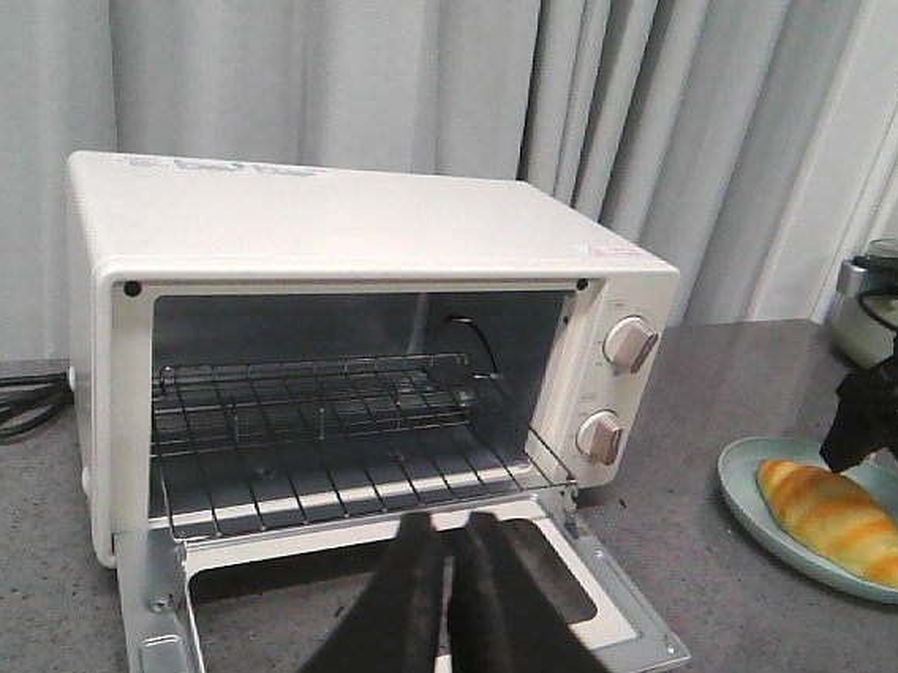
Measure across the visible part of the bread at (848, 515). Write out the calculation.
Actual span ≈ 6.2 cm
Endpoints: (824, 557), (864, 490)
Apparent span = √((864 - 824)² + (557 - 490)²) = 78 px
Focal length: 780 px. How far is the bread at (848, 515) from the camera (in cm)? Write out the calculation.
Depth = focal length × actual span / apparent span = 780 × 6.2 / 78 = 62.0 cm
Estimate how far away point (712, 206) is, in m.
0.947
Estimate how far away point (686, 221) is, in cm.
95.4
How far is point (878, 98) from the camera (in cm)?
99.8
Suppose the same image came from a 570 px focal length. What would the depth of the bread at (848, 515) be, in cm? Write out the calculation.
Depth = focal length × actual span / apparent span = 570 × 6.2 / 78 = 45.3 cm
